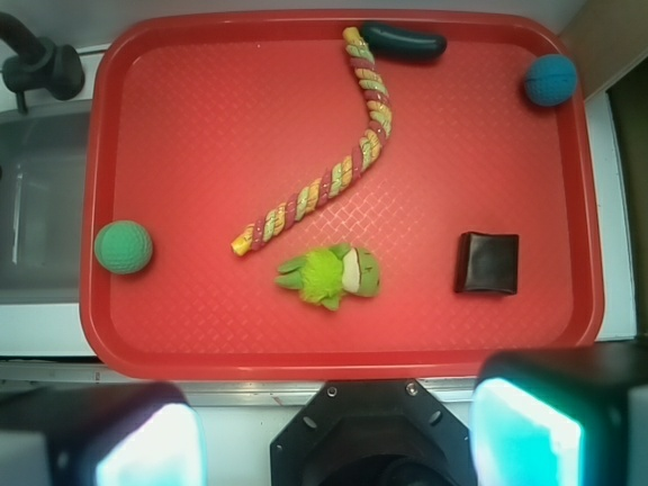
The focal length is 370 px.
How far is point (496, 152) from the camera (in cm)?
32.0
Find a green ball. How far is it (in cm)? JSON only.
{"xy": [124, 244], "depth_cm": 27.7}
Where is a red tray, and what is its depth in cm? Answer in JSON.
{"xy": [221, 111], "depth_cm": 31.9}
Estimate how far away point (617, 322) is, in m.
0.309
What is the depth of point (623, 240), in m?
0.315
